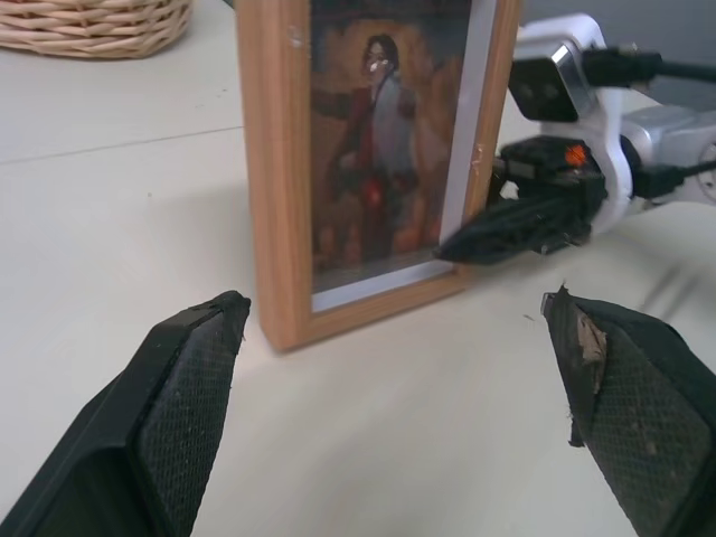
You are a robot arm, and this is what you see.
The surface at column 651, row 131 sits 0.233 m from the camera.
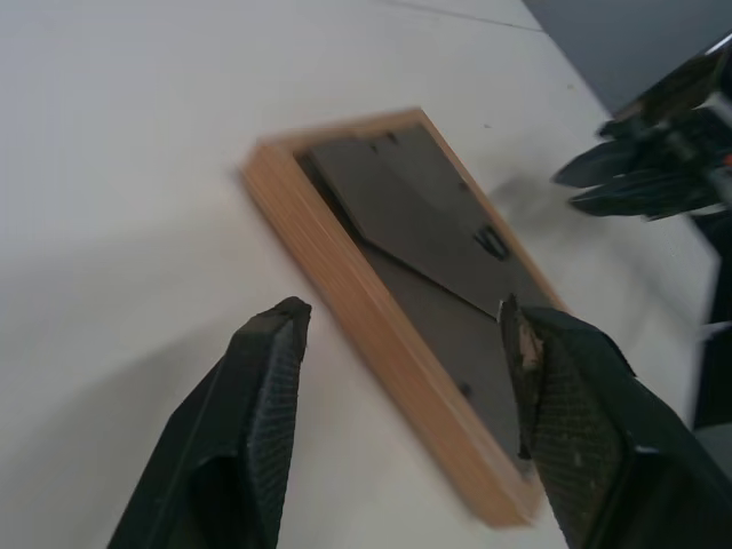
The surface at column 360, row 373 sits 0.164 m from the camera.
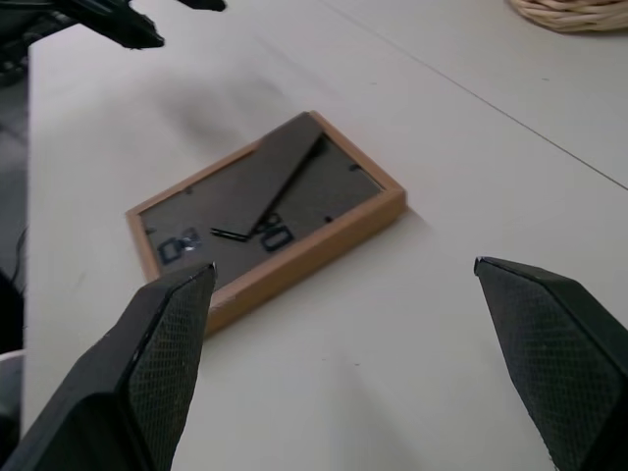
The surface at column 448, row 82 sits 0.321 m from the camera.
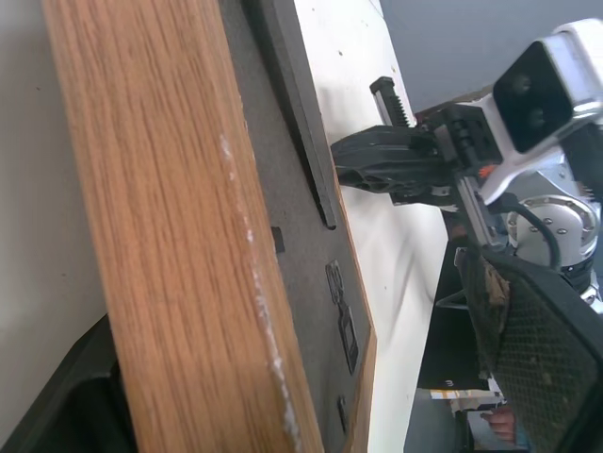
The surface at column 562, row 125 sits 0.151 m from the camera.
